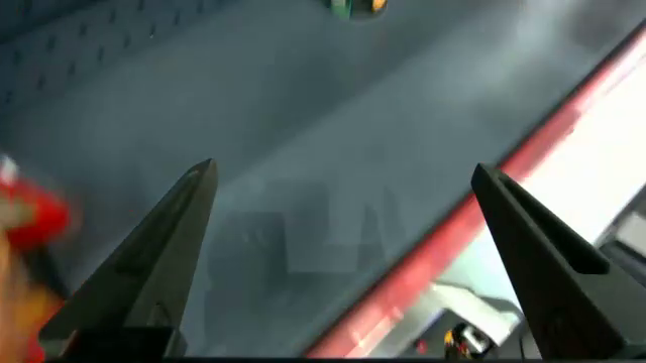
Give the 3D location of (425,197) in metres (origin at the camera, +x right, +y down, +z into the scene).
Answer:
(0.077, 0.008, 0.246)

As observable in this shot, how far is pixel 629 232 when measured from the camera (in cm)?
39.8

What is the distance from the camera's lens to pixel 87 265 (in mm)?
215

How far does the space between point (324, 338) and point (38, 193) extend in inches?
8.44

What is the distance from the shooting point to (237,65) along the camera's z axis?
296mm

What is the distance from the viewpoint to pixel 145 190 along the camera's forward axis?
0.240m

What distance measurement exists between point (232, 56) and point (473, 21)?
24.4 centimetres

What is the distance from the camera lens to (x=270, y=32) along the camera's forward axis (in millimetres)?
315

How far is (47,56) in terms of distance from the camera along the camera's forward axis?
0.281 m

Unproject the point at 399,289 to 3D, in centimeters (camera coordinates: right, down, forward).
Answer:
(5.2, 7.0, 22.2)

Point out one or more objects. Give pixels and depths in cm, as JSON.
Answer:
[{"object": "red strip", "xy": [443, 242], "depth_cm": 23.3}, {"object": "shelf board", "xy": [334, 150], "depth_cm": 26.0}]

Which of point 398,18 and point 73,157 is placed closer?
point 73,157

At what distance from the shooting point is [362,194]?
245mm

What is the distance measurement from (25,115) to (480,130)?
374mm

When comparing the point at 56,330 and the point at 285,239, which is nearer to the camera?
the point at 56,330

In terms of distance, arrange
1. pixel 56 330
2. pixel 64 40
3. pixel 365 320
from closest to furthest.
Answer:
pixel 56 330, pixel 365 320, pixel 64 40

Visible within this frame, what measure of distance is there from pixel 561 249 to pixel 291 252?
0.162 meters

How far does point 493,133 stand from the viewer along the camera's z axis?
273 mm
